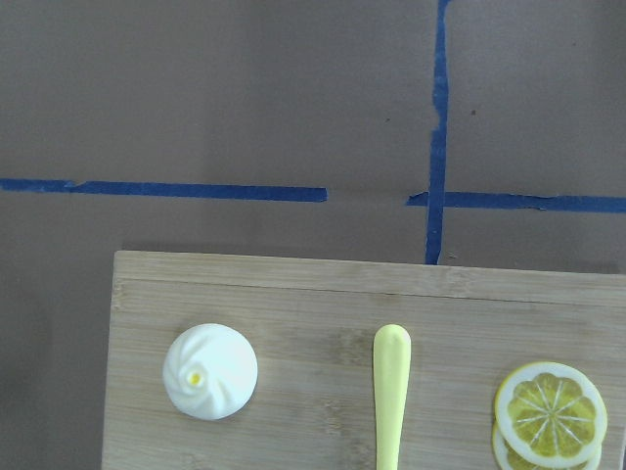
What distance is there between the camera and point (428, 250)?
29.6 centimetres

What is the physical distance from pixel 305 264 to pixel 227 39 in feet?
0.570

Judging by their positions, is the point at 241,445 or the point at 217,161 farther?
the point at 217,161

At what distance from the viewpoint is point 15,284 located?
350 mm

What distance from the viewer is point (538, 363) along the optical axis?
0.853 feet

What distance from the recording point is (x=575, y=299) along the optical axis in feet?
0.866

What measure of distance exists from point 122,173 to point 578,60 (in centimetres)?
32.1

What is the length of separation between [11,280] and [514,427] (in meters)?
0.370

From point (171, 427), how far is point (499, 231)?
0.251m

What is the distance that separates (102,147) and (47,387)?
0.186 m

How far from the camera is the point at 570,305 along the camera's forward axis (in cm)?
26.4

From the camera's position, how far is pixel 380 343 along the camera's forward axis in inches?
10.77

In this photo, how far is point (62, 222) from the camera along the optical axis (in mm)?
345

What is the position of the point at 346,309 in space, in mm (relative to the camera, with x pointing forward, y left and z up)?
(287, -21, -48)

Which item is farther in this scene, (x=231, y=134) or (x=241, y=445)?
(x=231, y=134)

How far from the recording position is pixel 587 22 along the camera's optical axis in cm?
28.4

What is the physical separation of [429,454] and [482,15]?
281mm

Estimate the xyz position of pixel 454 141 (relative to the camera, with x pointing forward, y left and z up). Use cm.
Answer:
(29.6, -9.2, 6.0)

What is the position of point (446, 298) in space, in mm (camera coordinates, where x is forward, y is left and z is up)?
(277, -81, -39)

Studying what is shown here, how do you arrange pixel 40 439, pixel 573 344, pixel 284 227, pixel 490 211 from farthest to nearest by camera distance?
pixel 40 439, pixel 284 227, pixel 490 211, pixel 573 344

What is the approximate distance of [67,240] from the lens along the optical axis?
34.4 centimetres

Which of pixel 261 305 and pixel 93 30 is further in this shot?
pixel 93 30

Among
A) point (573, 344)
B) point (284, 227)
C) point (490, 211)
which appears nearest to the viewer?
point (573, 344)
